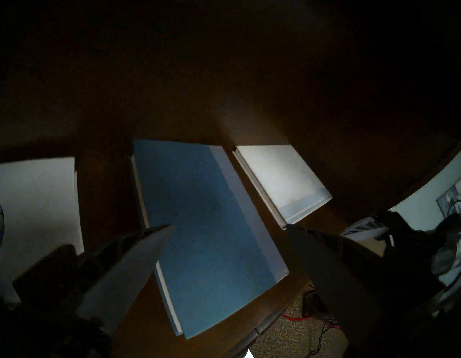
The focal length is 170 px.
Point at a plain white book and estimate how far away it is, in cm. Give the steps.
Position in the image: (281, 178)
Endpoints: (261, 145), (308, 215)
Span in the image = sqrt((308 - 261)^2 + (215 - 145)^2) = 84 px
True span ≈ 18.5 cm
Distance = focal length * true span / span in the image = 170 * 18.5 / 84 = 37.4 cm
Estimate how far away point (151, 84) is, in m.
0.18
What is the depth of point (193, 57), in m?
0.18
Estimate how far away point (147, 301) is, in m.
0.16
